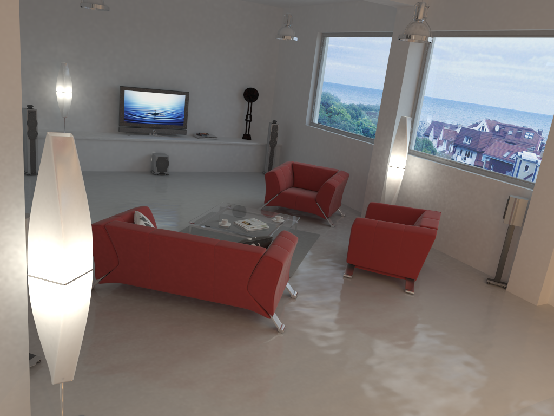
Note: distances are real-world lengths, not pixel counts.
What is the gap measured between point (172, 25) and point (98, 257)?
257 inches

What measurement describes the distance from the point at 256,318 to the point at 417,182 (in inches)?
153

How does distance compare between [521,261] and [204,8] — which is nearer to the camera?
[521,261]

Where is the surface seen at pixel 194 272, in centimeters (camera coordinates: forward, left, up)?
(418, 72, -56)

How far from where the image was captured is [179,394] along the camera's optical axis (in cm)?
329

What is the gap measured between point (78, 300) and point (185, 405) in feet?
3.74

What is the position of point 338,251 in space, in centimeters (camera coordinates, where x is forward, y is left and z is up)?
(639, -82, -57)

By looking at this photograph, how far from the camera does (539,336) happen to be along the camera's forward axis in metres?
4.72

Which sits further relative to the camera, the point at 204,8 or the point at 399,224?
the point at 204,8

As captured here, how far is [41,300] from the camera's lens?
2467 millimetres

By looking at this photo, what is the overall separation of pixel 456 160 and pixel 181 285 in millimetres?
4382

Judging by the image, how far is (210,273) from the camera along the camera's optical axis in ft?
13.6

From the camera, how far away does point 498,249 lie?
6053 mm

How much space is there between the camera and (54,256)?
2.37m

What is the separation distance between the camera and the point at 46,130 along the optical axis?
8848 mm

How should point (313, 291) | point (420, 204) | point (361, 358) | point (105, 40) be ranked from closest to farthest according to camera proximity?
1. point (361, 358)
2. point (313, 291)
3. point (420, 204)
4. point (105, 40)

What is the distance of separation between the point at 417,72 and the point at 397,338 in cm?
442

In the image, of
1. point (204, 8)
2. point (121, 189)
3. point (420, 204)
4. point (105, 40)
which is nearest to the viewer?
point (420, 204)

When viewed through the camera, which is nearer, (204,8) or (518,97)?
(518,97)

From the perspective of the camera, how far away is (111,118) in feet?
30.9

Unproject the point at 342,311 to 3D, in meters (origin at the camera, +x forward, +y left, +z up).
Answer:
(4.74, -0.65, -1.02)

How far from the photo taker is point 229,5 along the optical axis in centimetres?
987

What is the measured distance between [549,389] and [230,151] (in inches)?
298
